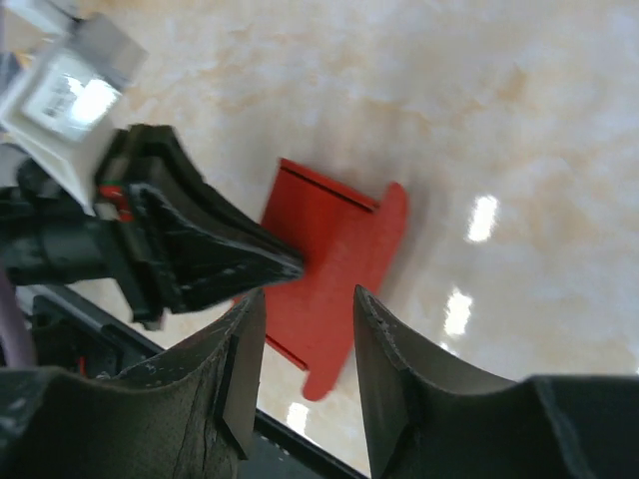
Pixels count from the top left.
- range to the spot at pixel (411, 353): 8.6 cm
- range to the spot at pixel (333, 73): 27.5 cm
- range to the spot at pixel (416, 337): 9.6 cm
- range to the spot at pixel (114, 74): 14.8 cm
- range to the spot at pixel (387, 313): 11.5 cm
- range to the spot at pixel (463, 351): 24.1 cm
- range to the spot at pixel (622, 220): 19.5 cm
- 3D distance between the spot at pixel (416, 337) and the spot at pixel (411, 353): 1.1 cm
